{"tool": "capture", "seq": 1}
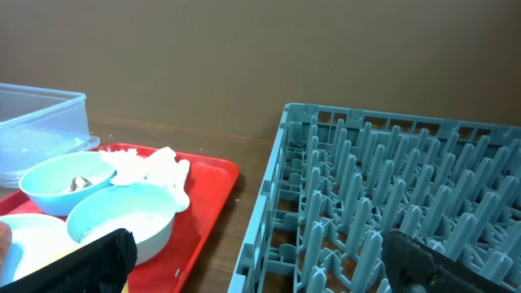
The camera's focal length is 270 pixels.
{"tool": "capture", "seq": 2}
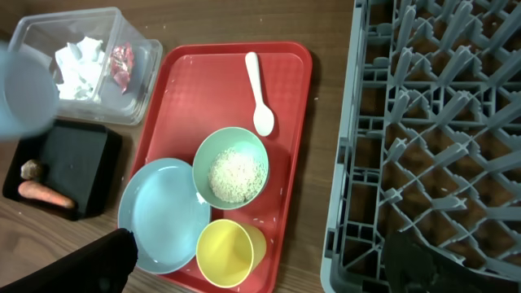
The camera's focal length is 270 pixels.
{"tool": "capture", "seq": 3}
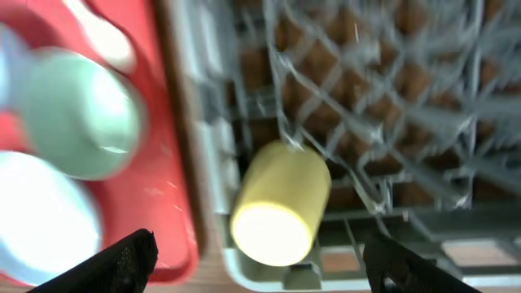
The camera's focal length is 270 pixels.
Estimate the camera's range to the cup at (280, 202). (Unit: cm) Roughly 17.8 cm
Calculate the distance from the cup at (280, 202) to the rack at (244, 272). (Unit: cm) Roughly 7.0 cm
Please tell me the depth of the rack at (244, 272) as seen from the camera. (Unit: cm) Roughly 20.3 cm
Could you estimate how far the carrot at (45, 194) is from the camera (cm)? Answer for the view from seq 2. Roughly 52.2 cm
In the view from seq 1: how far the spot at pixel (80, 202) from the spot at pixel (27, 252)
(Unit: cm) Roughly 7.6 cm
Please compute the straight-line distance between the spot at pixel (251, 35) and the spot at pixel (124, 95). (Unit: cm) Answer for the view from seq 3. Roughly 14.9 cm
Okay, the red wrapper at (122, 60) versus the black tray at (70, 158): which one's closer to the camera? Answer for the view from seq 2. The red wrapper
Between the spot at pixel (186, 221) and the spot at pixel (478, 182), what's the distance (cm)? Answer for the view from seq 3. Roughly 30.2 cm
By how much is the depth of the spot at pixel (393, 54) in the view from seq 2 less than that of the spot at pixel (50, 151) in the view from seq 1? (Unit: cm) 11.1 cm
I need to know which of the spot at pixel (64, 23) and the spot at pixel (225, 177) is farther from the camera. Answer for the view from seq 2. The spot at pixel (64, 23)
